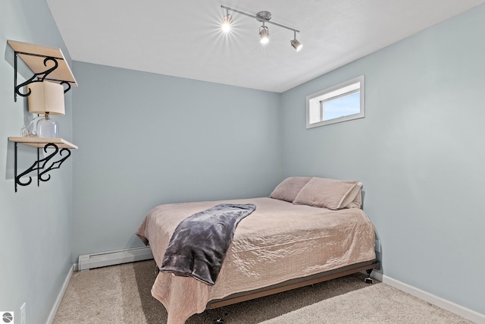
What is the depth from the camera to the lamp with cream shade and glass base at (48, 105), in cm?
147.4
